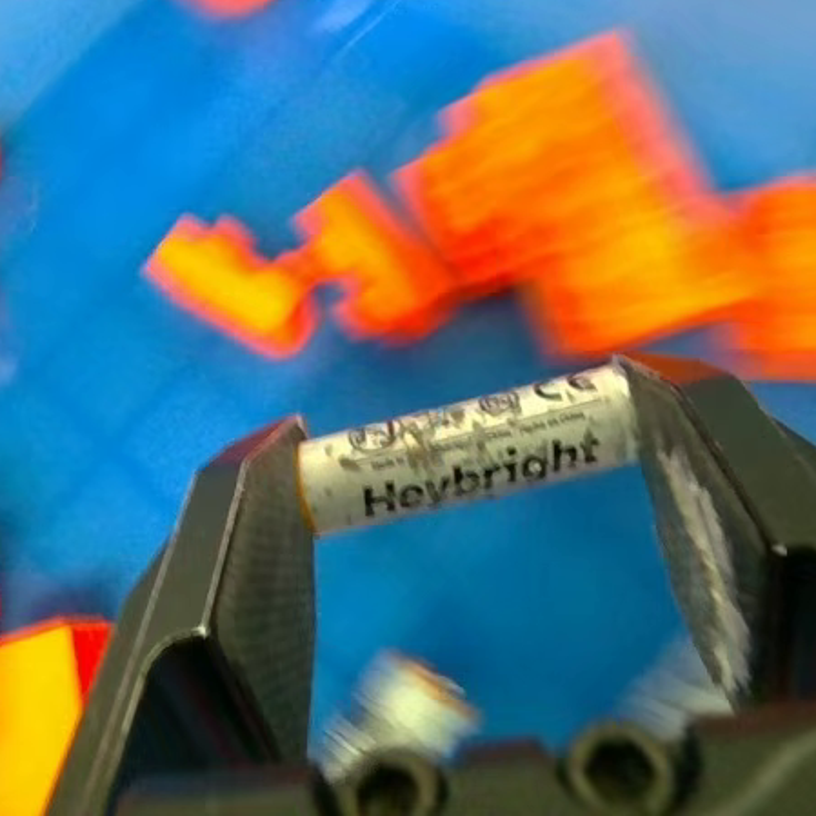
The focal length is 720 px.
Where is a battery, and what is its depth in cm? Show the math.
Position in the image: (467, 447)
Edges: (457, 403), (480, 498)
Span in pixels = sqrt((480 - 457)^2 + (498 - 403)^2) = 98 px
Physical span ≈ 1.3 cm
Distance = focal length * physical span / span in pixels = 720 * 1.3 / 98 = 9.6 cm
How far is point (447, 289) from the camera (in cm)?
14.7
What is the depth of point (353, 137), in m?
0.176
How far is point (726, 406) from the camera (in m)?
0.075
